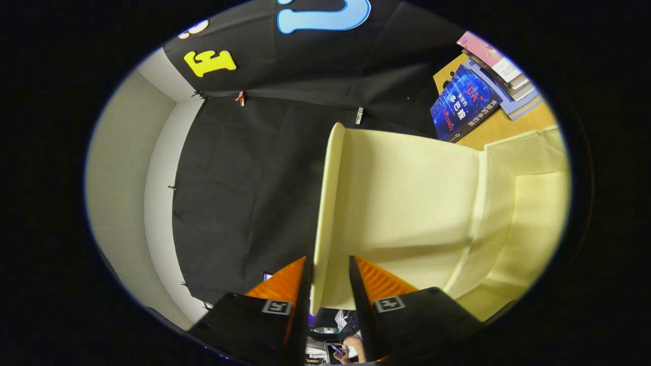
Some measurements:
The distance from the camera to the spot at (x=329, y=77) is 0.64 m.
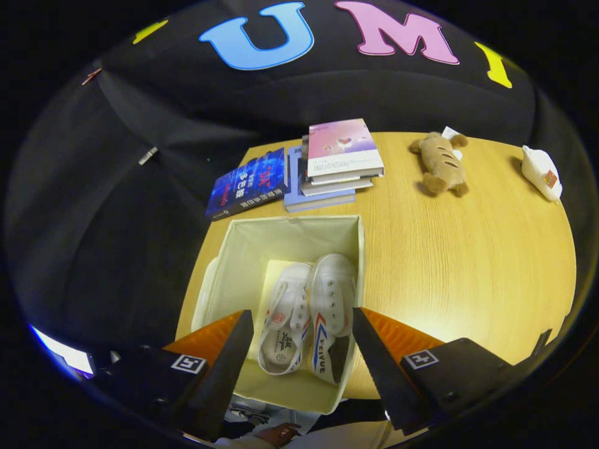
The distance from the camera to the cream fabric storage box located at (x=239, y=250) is 0.31 m.
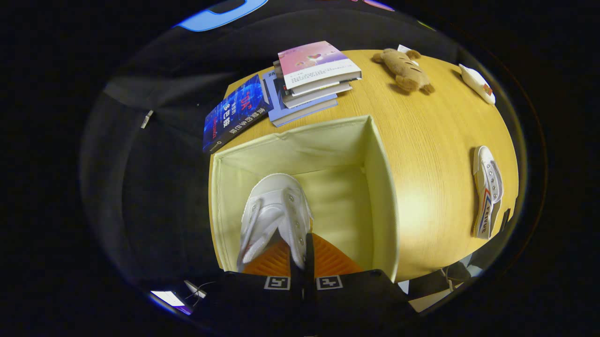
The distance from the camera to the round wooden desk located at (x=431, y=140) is 0.25 m.
